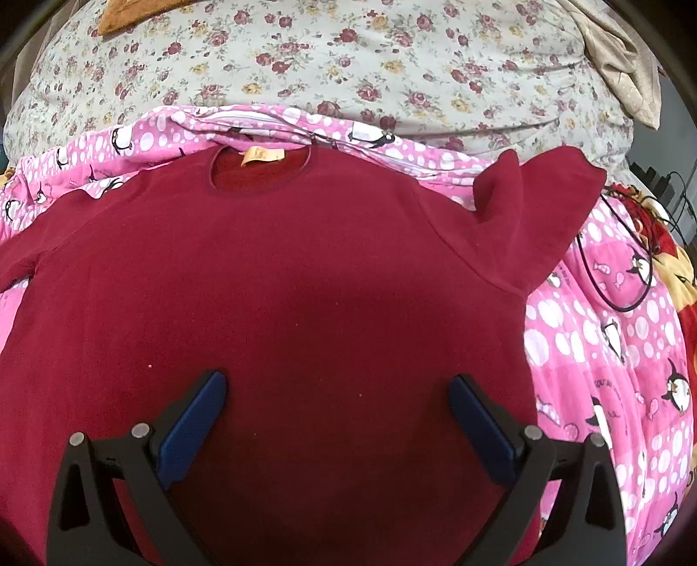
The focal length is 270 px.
Prompt: Along the viewing direction, how far away is the surface at (354, 292)?
[A] 0.28 m
[B] 0.57 m
[C] 0.14 m
Response: [C] 0.14 m

Prompt: Estimate how far from the lens the surface at (177, 246) is.
[A] 0.15 m
[B] 0.28 m
Response: [A] 0.15 m

Prompt: Please tell me the depth of the surface at (336, 169) as seen from the camera.
[A] 0.14 m
[B] 0.05 m
[C] 0.08 m
[D] 0.23 m
Response: [D] 0.23 m

Prompt: The surface at (335, 317) from the surface at (336, 169), distance?
[A] 0.35 m
[B] 0.17 m
Response: [B] 0.17 m

